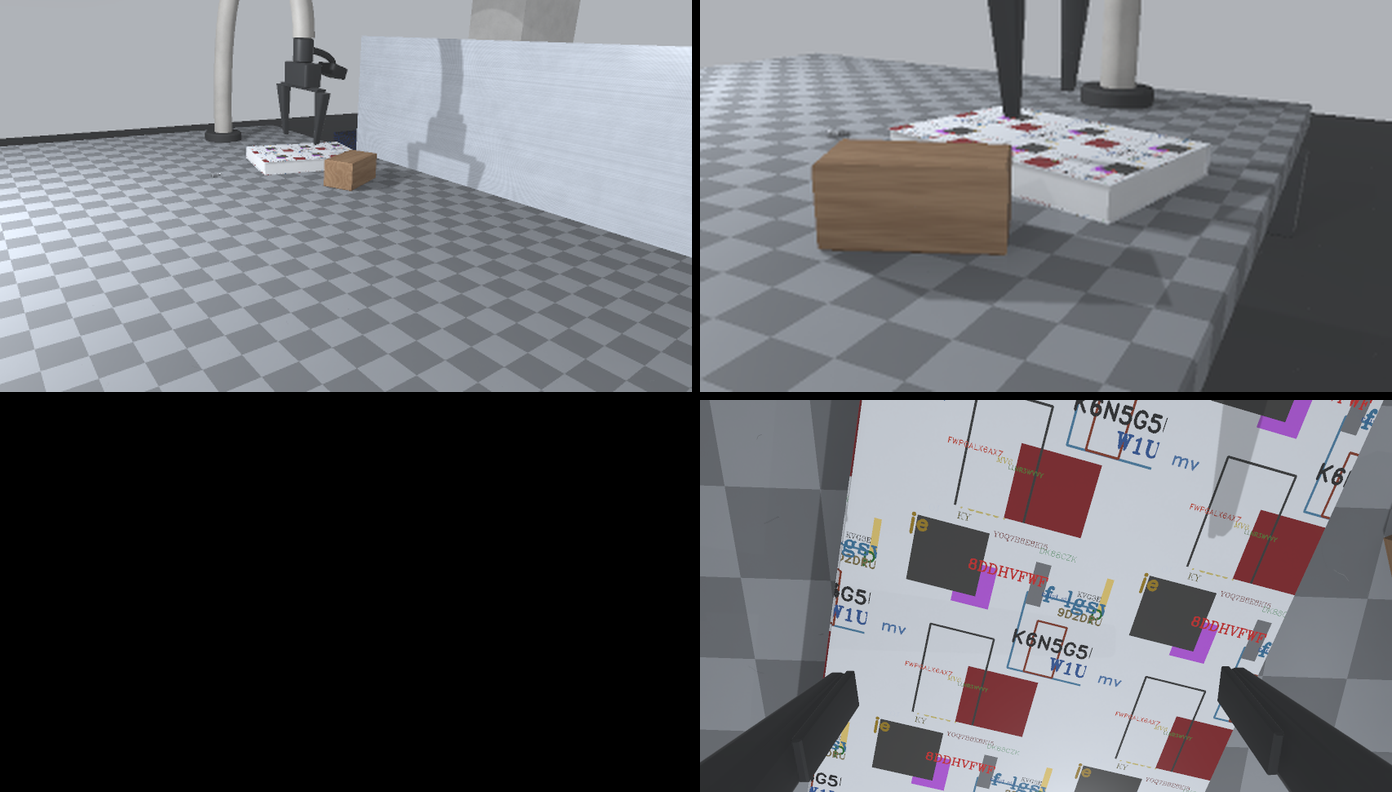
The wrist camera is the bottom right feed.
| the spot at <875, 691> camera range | 171 millimeters |
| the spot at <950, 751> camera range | 179 millimeters |
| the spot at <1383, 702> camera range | 201 millimeters |
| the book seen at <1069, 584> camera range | 158 millimeters |
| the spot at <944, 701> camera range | 172 millimeters |
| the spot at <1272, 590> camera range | 158 millimeters |
